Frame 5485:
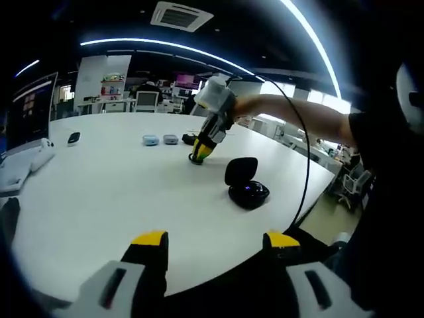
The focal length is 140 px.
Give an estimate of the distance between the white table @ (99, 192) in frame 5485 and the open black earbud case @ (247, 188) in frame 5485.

0.271 m

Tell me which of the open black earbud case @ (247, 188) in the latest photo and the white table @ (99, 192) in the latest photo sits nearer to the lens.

the white table

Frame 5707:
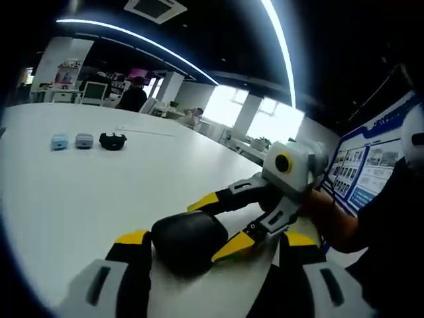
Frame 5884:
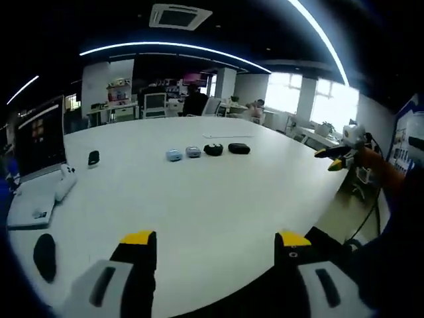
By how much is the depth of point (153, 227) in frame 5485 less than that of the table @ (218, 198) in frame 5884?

0.145 m

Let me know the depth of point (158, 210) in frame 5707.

0.179 m

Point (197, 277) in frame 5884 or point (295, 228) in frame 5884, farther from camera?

point (295, 228) in frame 5884

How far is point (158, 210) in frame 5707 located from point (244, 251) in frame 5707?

0.126 m

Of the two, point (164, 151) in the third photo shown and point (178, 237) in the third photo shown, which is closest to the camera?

point (178, 237) in the third photo shown

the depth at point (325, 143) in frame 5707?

3.550 m

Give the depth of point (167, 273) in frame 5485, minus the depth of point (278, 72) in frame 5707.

-2.621 m

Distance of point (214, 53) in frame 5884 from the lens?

3.809 m

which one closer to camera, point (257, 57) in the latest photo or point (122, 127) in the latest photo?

point (122, 127) in the latest photo

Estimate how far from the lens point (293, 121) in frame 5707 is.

4.087 m

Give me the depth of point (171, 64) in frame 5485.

4.733 m

